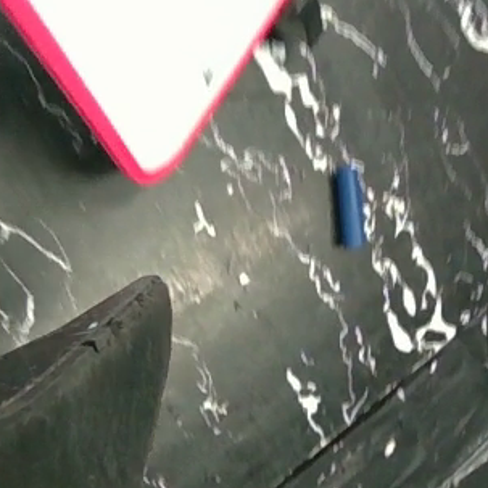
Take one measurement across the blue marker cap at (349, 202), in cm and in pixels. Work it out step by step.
True size ≈ 4.3 cm
Edge pixels: (346, 164), (353, 248)
Size in the image = √((353 - 346)² + (248 - 164)²) = 84 px
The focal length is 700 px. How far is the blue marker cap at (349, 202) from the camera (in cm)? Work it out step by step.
Distance from the camera = focal length × true size / size in the image = 700 × 4.3 / 84 = 35.8 cm
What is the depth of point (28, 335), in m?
0.283
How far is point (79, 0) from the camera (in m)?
0.188
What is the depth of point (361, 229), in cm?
36.0
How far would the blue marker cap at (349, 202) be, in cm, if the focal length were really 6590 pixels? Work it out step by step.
Distance from the camera = focal length × true size / size in the image = 6590 × 4.3 / 84 = 337.3 cm
